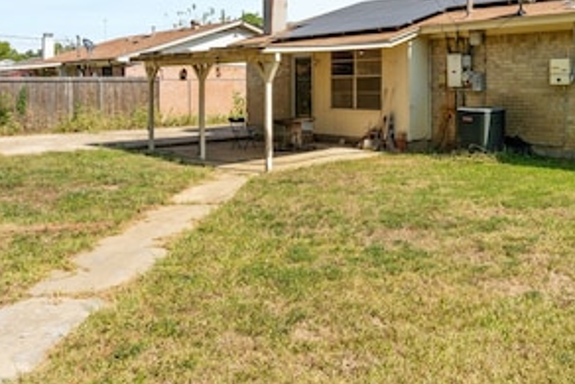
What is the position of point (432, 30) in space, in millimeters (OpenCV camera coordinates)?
(2973, -3311, 12294)

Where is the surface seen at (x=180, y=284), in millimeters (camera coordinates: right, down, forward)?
(-796, 699, 5220)

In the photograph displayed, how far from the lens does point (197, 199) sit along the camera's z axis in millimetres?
9018

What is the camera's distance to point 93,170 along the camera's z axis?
11425mm

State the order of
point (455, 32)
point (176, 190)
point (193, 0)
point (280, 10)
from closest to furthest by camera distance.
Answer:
1. point (176, 190)
2. point (455, 32)
3. point (280, 10)
4. point (193, 0)

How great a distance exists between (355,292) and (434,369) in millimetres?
1350

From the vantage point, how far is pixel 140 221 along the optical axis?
25.6ft

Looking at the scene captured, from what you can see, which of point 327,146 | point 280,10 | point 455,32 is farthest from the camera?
point 280,10

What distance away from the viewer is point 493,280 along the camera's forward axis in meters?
4.80

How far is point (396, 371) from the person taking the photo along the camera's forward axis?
3.46 meters

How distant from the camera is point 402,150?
1265 cm

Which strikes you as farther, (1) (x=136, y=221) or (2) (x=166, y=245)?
(1) (x=136, y=221)

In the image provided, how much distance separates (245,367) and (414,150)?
376 inches

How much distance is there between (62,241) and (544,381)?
16.6 ft

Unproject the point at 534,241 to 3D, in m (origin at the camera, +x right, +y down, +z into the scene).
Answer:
(2.35, 0.47, 5.72)

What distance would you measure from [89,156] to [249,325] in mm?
10027

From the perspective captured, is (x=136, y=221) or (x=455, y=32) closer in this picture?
(x=136, y=221)

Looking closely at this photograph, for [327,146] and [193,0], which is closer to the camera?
[327,146]

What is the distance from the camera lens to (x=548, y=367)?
3340 millimetres

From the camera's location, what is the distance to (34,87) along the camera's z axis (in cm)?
2073

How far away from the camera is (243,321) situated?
14.2 feet

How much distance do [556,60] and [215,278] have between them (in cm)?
794

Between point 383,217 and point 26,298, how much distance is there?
356 cm
